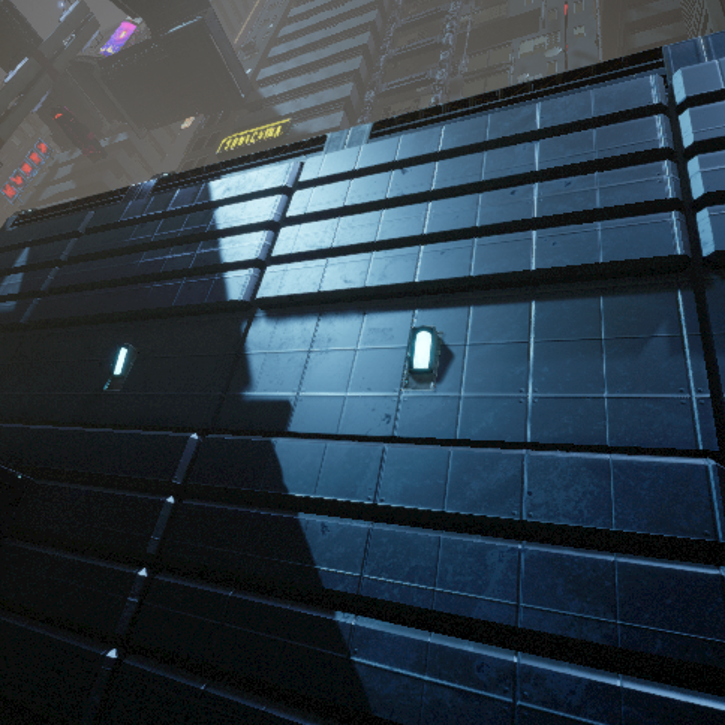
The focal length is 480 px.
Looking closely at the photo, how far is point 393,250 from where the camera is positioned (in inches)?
289

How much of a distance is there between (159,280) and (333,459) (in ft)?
19.3

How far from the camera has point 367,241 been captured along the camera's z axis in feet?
25.1

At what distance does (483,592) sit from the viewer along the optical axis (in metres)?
4.39

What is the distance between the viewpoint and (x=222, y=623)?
4973mm

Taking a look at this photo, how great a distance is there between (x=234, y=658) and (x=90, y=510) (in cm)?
326

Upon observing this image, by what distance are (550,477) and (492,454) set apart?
0.59 metres

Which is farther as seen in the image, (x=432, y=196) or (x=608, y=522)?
(x=432, y=196)

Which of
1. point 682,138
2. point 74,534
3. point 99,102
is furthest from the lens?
point 99,102

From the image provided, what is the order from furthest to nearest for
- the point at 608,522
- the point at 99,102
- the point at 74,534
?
1. the point at 99,102
2. the point at 74,534
3. the point at 608,522

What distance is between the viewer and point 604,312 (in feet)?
19.2

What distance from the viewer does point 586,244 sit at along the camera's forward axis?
20.4ft

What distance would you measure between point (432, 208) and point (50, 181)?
177 feet

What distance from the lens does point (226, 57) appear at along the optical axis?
34.7 m

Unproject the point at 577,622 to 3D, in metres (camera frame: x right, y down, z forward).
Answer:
(1.80, 2.20, 4.05)

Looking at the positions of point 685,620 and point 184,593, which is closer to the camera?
point 685,620

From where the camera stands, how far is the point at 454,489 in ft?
16.5

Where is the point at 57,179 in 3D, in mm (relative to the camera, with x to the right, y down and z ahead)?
(-30611, -18255, 46992)

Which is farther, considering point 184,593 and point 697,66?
point 697,66

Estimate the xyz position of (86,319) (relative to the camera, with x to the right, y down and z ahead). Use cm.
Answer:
(-561, -85, 937)

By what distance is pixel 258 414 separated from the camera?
672 centimetres

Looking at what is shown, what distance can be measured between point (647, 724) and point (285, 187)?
9.14 meters

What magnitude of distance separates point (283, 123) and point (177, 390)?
93.6ft
